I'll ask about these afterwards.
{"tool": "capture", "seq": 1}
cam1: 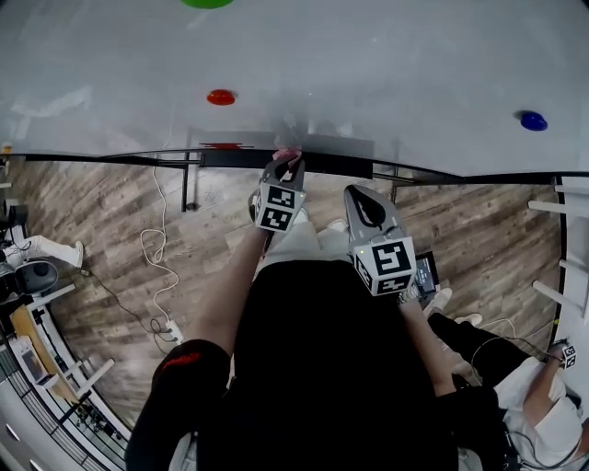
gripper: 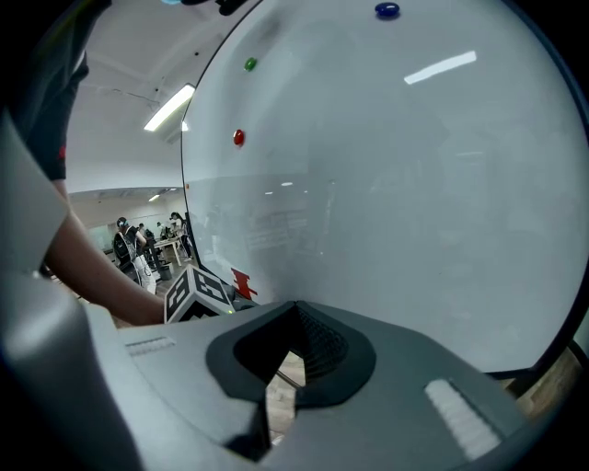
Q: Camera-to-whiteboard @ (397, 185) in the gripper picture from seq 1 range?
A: around 11.0 cm
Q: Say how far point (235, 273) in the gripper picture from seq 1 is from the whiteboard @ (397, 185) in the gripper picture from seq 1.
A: around 44.7 cm
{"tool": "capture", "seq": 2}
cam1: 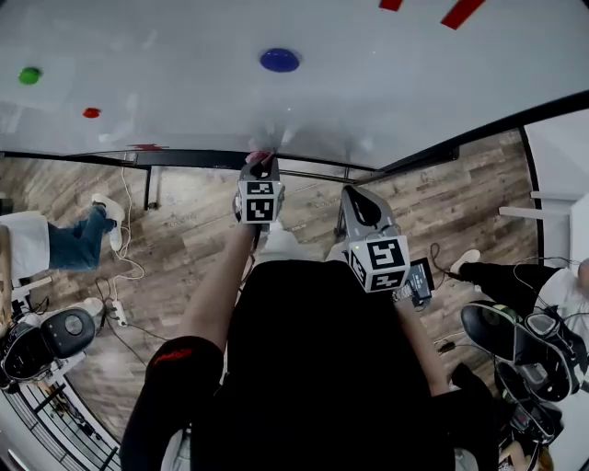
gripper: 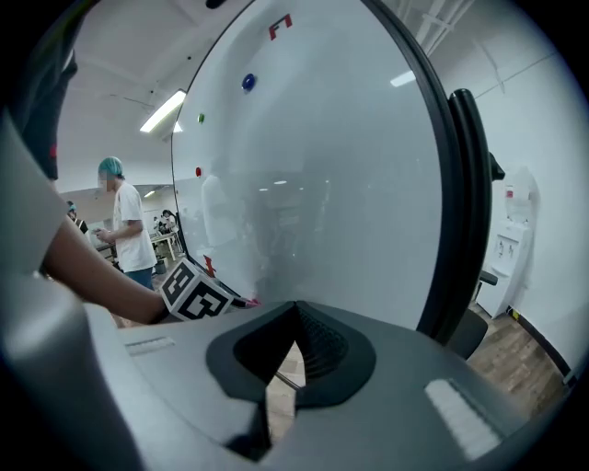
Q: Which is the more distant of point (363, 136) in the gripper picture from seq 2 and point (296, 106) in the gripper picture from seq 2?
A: point (296, 106) in the gripper picture from seq 2
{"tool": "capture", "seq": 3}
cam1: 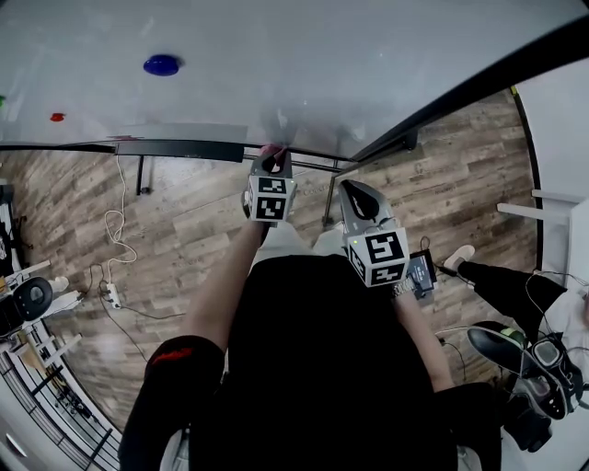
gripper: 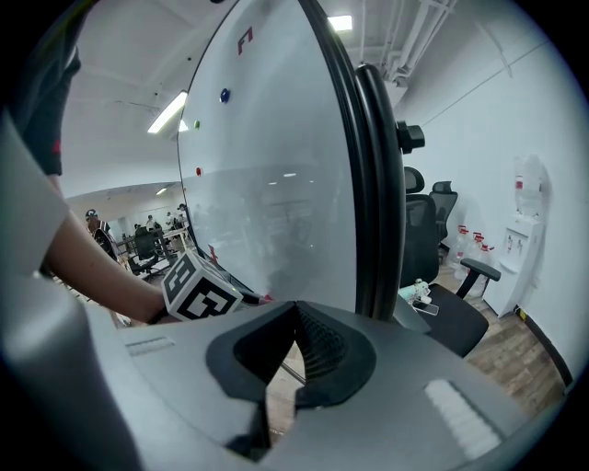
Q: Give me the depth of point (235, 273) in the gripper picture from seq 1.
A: around 40.8 cm
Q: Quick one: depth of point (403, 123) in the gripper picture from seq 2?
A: around 8.3 cm
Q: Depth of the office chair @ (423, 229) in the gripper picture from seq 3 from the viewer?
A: around 69.9 cm
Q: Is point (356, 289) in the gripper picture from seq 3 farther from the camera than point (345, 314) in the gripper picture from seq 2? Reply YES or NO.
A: YES
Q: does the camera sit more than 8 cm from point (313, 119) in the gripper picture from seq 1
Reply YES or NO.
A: YES
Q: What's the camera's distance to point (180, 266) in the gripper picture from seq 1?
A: around 336.0 cm
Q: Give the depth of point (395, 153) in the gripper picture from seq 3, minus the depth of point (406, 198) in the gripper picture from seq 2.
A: -2.1 cm
